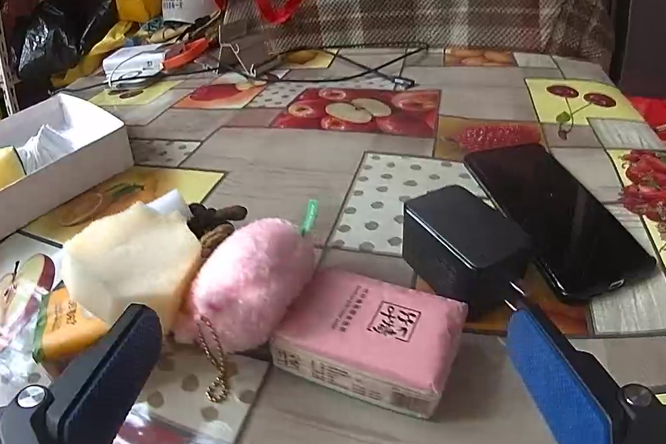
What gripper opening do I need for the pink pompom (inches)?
1.6

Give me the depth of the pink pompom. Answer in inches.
6.1

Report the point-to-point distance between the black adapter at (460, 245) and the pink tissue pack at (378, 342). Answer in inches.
2.5

